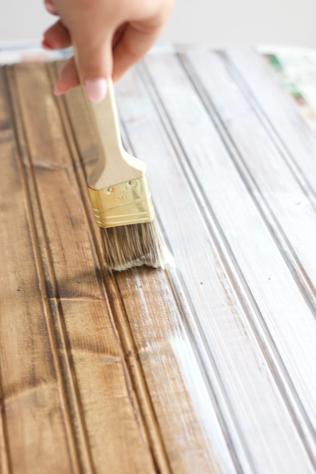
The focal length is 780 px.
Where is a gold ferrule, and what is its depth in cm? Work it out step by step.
Position in the image: (123, 204)
Opposite edges: (92, 208), (151, 199)
Size in pixels = √((151 - 92)² + (208 - 199)²) = 60 px
True size ≈ 4.7 cm
Depth = focal length × true size / size in pixels = 780 × 4.7 / 60 = 61.1 cm
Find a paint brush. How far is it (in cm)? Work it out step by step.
Position in the image: (123, 196)
Opposite edges: (74, 48), (138, 264)
Size in pixels = √((138 - 74)² + (264 - 48)²) = 225 px
True size ≈ 17.9 cm
Depth = focal length × true size / size in pixels = 780 × 17.9 / 225 = 62.1 cm
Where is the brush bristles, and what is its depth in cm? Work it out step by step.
Position in the image: (134, 247)
Opposite edges: (103, 244), (168, 250)
Size in pixels = √((168 - 103)² + (250 - 244)²) = 65 px
True size ≈ 5.5 cm
Depth = focal length × true size / size in pixels = 780 × 5.5 / 65 = 66.0 cm
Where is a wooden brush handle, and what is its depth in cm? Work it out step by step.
Position in the image: (110, 144)
Opposite edges: (74, 48), (117, 183)
Size in pixels = √((117 - 74)² + (183 - 48)²) = 142 px
True size ≈ 10.9 cm
Depth = focal length × true size / size in pixels = 780 × 10.9 / 142 = 59.9 cm
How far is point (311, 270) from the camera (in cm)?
66.9
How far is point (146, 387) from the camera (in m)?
0.592
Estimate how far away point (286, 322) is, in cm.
63.0
